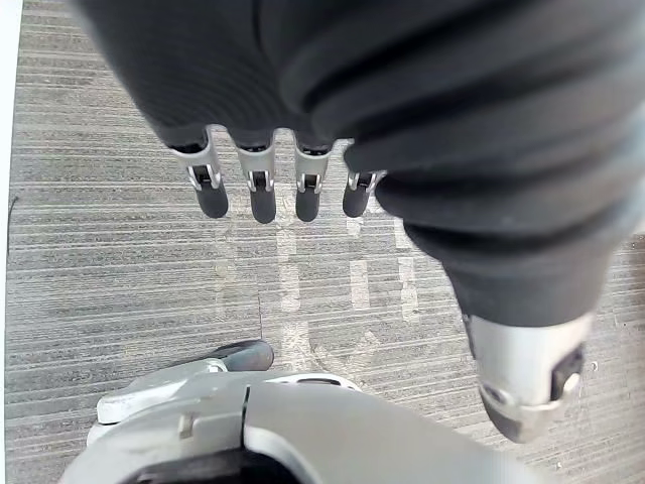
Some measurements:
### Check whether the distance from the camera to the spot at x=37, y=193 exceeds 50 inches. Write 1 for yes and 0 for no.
0

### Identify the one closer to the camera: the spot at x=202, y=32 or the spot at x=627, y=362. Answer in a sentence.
When the spot at x=202, y=32 and the spot at x=627, y=362 are compared by distance to the camera, the closer is the spot at x=202, y=32.

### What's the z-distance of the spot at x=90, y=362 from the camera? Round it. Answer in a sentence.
The spot at x=90, y=362 has a depth from the camera of 21 inches.

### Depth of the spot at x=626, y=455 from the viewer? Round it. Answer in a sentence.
The photo places the spot at x=626, y=455 at a depth of 31 inches.

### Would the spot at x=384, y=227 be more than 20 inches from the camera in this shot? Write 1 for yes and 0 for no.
1

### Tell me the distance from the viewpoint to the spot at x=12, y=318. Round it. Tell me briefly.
The camera depth at the spot at x=12, y=318 is 20 inches.

